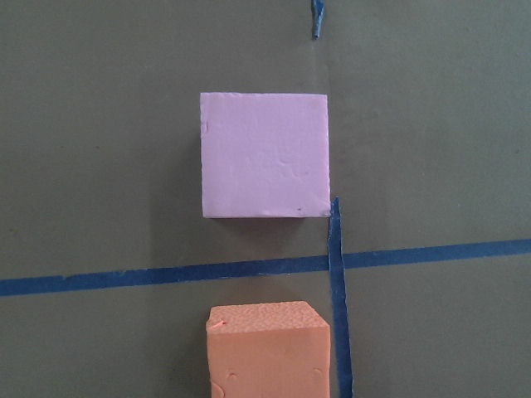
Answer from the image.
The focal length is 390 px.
Do you know how wide the pink block at x=264, y=141 is?

0.061 meters.

What's the depth to the pink block at x=264, y=141?

0.186 meters.

Estimate the real-world distance between the orange block at x=268, y=348 and the pink block at x=264, y=141.

0.098 meters.

